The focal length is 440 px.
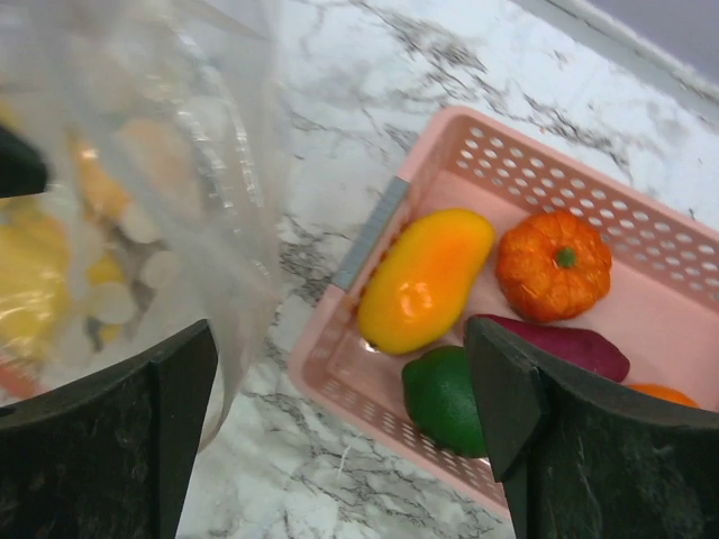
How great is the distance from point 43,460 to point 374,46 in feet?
1.314

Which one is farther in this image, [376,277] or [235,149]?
[235,149]

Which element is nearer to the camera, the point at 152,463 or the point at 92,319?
the point at 152,463

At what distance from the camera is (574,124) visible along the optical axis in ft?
1.213

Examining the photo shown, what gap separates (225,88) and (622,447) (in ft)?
1.303

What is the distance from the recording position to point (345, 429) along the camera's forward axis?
33.5 centimetres

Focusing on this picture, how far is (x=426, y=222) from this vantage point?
31.0 cm

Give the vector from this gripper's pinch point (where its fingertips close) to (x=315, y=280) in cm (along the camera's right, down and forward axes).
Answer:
(-3.0, -1.1, 20.6)

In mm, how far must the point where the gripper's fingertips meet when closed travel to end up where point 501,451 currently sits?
62

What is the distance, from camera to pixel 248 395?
1.121 feet

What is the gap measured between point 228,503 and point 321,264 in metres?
0.194

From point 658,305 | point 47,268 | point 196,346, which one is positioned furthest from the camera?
point 658,305

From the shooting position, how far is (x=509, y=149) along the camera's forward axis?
0.293 metres

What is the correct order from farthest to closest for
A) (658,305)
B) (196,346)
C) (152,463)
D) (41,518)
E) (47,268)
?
(658,305), (47,268), (196,346), (152,463), (41,518)

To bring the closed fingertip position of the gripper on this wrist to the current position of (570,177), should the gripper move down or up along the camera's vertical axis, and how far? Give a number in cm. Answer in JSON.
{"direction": "up", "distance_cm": 7.9}

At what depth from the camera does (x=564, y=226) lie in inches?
11.85

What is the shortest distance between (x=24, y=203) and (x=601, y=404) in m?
0.343

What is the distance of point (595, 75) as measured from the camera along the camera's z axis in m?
0.377

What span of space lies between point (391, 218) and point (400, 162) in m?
0.106

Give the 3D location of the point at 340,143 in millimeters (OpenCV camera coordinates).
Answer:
(-18, -109, 375)

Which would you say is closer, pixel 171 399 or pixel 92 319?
pixel 171 399

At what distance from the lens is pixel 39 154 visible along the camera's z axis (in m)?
0.180

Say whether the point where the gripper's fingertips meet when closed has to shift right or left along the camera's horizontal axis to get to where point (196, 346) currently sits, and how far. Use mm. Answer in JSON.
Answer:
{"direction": "left", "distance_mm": 41}

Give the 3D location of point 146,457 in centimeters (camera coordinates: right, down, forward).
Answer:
(-4.7, 4.1, 9.6)

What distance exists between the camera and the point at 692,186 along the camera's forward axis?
357 mm

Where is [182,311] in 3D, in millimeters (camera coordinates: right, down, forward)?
(-138, 31, 339)

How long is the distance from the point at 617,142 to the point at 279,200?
286 millimetres
